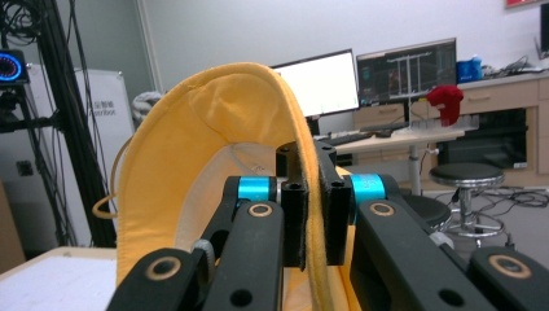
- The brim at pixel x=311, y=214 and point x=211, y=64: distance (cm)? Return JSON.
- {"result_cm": 357.0}
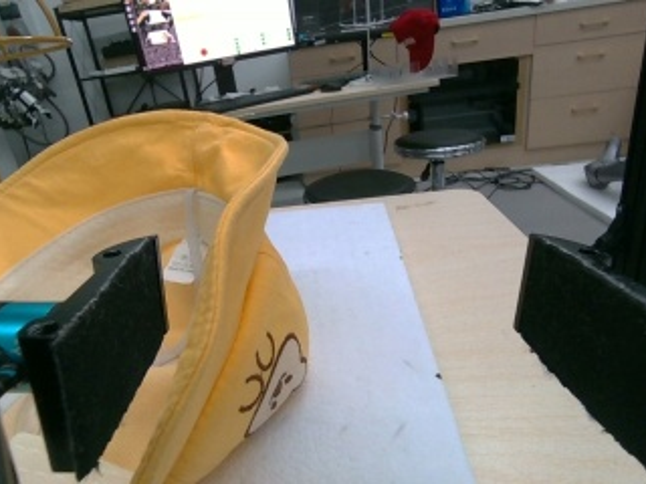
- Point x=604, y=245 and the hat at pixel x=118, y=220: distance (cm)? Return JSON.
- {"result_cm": 117.0}
